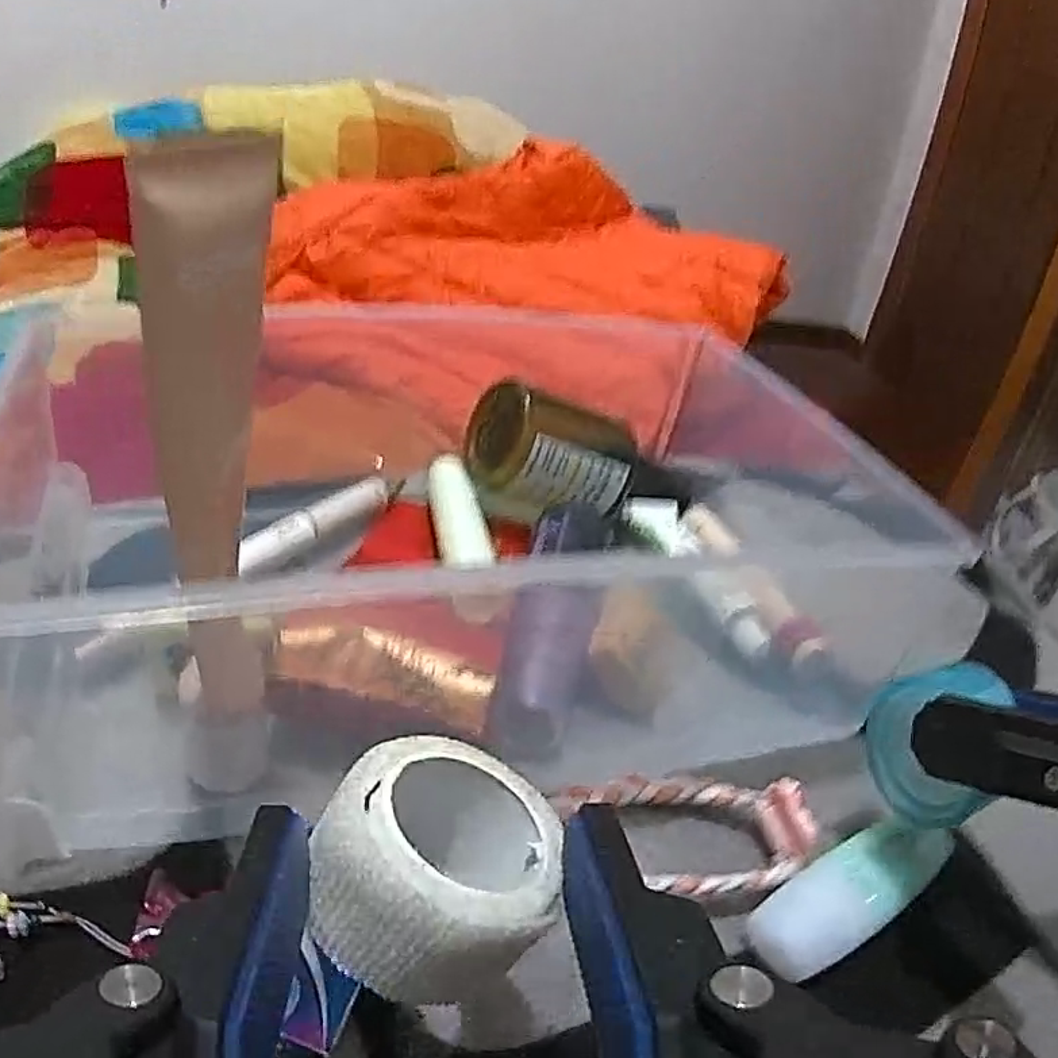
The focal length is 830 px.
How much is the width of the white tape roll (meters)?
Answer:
0.037 metres
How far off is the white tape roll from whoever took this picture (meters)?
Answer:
0.113 metres
